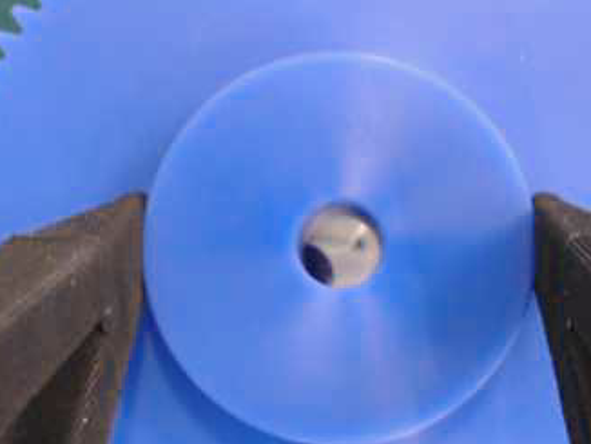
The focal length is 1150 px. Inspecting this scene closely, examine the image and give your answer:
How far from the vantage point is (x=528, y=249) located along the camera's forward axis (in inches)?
6.10

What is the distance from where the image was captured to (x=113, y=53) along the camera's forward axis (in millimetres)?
165

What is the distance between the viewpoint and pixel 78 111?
165 mm

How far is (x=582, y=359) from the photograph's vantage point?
5.53 inches

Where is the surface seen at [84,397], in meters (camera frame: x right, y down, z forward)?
(-0.026, 0.022, 0.145)

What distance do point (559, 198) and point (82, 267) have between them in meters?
0.066

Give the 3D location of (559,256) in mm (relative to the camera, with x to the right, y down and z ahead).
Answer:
(34, 4, 146)

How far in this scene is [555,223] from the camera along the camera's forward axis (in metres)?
0.150

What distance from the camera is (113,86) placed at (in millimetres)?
165

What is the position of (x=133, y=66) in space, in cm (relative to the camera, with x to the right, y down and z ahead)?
(-2.3, -2.2, 16.5)

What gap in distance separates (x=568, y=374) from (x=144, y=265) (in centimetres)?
5.8

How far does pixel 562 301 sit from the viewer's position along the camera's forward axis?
0.483ft

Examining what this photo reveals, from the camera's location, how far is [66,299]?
131mm

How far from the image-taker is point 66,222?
0.480 ft

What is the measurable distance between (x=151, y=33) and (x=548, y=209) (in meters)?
0.061
